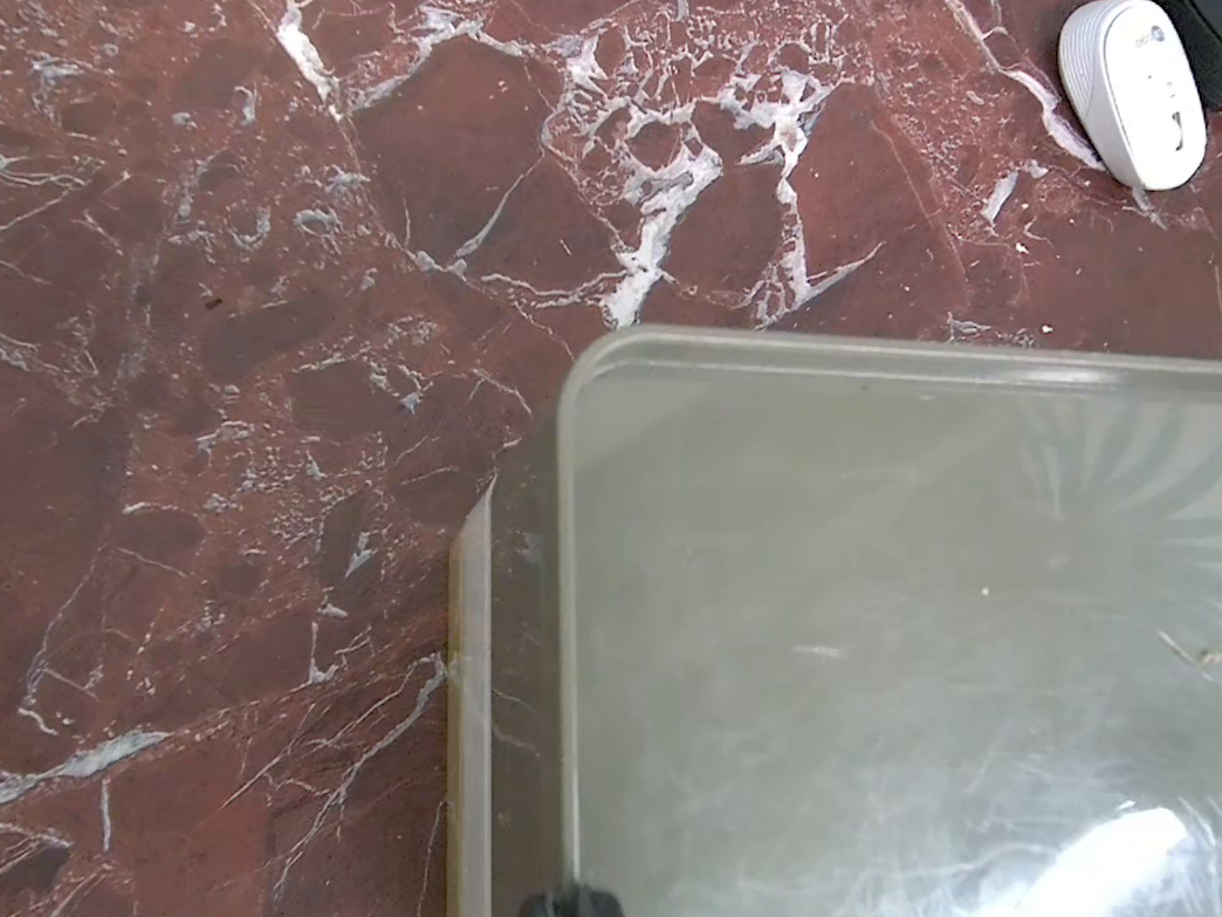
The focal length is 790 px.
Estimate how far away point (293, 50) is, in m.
0.329
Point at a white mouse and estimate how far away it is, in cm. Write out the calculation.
Pixel: (1126, 76)
Opposite edges: (1101, 0), (1164, 188)
Apparent size = √((1164 − 1101)² + (188 − 0)²) = 198 px
Physical size ≈ 9.5 cm
Depth = focal length × physical size / apparent size = 790 × 9.5 / 198 = 37.9 cm
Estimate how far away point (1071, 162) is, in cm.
41.1
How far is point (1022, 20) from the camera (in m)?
0.418
